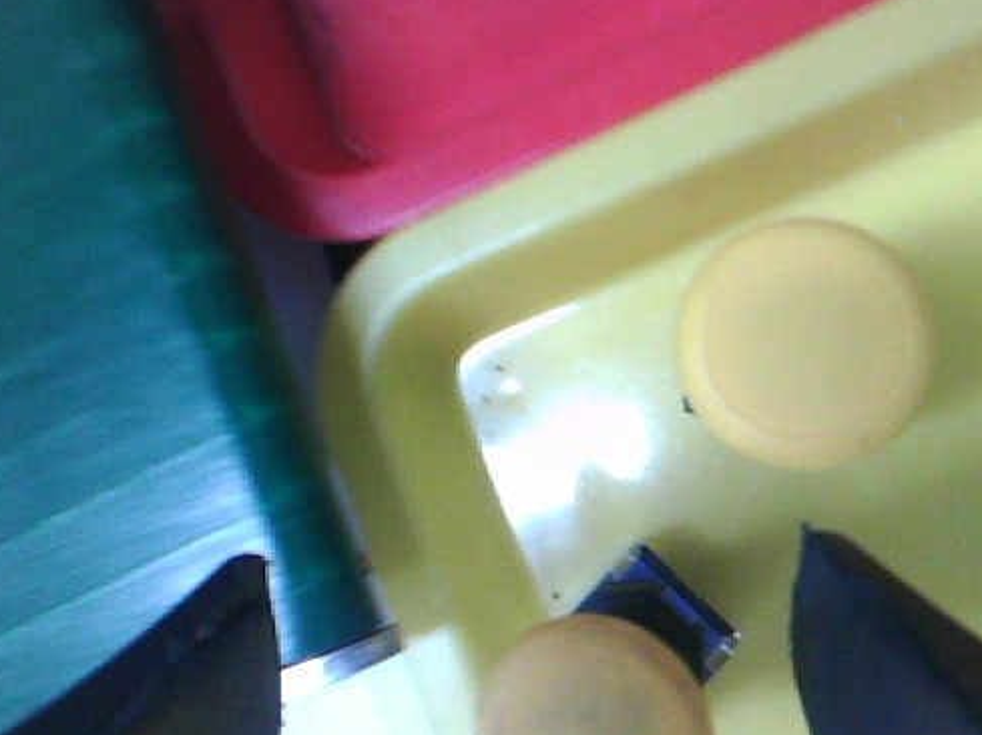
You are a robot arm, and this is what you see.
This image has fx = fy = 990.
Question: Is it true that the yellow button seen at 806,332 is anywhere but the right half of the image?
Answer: no

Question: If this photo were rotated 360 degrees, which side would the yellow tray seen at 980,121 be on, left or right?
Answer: right

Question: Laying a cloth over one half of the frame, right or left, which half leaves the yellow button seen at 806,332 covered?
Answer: right

